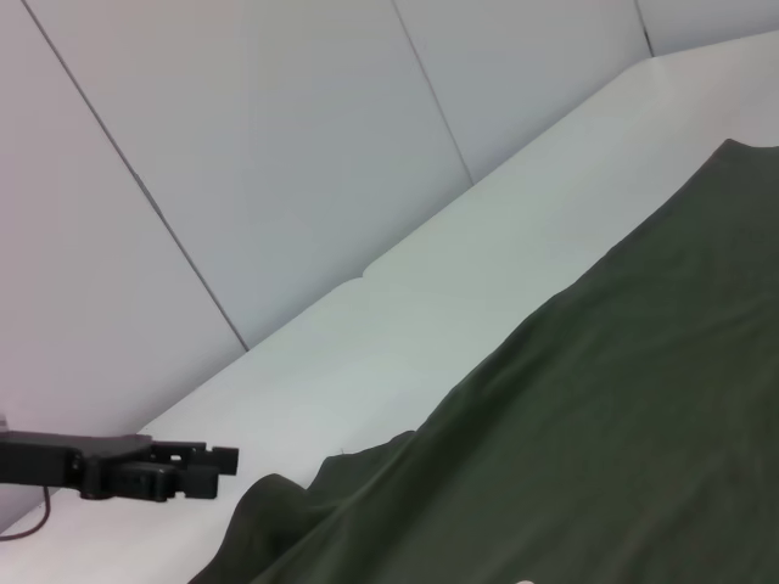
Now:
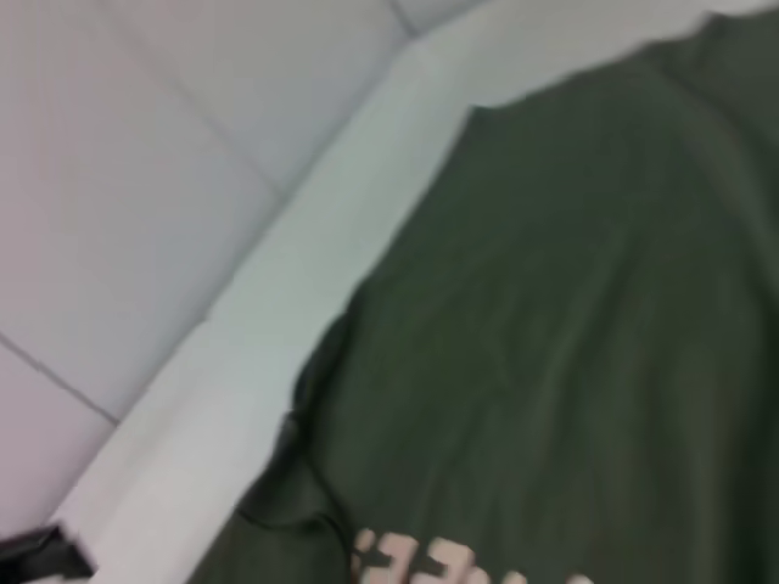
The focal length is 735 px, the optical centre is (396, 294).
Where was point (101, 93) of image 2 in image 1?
[333, 20]
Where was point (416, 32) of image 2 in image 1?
[653, 49]
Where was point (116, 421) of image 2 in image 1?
[246, 347]
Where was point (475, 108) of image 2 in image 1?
[731, 142]
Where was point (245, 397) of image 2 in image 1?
[391, 369]
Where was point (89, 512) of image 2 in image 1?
[197, 431]
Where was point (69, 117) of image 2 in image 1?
[296, 35]
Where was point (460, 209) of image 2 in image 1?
[697, 244]
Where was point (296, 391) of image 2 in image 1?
[461, 382]
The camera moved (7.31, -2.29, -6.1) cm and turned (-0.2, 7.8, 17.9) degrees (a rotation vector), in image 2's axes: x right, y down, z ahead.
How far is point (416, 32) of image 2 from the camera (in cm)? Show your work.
Same point in image 1: (653, 49)
Lens distortion: small
Without the rotation = (653, 49) rotated by (0.2, -7.8, -17.9) degrees = (463, 3)
Disparity in x = 463 - 416 = 47 px
Pixels from centre = 463 - 396 = 67 px
Depth = (focal length * move right - pixels from centre * move ahead) / disparity = (735 * 7.31 - 67 * (-6.1)) / 47 = (5372.85 - (-408.7)) / 47 = 5781.55 / 47 = 123.0 cm
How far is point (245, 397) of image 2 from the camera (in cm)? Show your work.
Same point in image 1: (391, 369)
Lens distortion: small
Without the rotation = (391, 369) rotated by (0.2, -7.8, -17.9) degrees = (315, 381)
Disparity in x = 315 - 245 = 70 px
Pixels from centre = 315 - 396 = -81 px
Depth = (focal length * move right - pixels from centre * move ahead) / disparity = (735 * 7.31 - (-81) * (-6.1)) / 70 = (5372.85 - 494.1) / 70 = 4878.75 / 70 = 69.7 cm
